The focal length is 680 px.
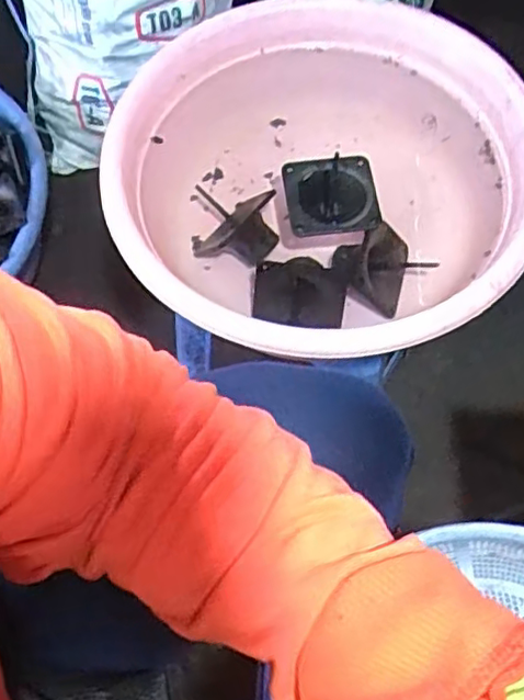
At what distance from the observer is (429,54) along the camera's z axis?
0.79m

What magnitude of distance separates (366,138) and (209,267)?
0.823ft

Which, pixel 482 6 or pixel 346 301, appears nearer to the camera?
pixel 346 301

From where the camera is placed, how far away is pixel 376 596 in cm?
23.1

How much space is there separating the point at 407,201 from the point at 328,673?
0.65 metres

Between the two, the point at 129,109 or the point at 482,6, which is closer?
the point at 129,109

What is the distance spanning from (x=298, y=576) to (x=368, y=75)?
708 millimetres

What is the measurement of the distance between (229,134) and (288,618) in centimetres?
66.3

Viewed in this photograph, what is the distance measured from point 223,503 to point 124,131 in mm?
558

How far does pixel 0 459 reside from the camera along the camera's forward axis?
0.21 metres

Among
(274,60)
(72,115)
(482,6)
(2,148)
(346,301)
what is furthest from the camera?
(482,6)

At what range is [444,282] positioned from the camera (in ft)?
2.50

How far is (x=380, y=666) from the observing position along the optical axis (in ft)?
0.72

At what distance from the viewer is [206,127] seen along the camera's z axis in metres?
0.79

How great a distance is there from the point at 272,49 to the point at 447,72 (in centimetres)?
20.0

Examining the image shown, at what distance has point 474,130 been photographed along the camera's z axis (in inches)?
30.41

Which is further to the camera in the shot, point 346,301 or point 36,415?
point 346,301

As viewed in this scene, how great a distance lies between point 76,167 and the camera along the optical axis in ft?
4.75

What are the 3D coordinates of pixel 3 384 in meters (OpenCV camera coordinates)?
(-0.079, 0.011, 0.207)

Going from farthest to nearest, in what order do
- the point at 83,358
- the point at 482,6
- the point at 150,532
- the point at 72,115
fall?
the point at 482,6
the point at 72,115
the point at 150,532
the point at 83,358

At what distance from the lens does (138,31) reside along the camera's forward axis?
3.993ft

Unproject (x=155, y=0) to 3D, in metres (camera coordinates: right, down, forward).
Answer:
(-0.181, -0.588, 1.177)

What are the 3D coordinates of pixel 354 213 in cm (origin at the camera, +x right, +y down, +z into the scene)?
(9.6, -14.2, 72.4)
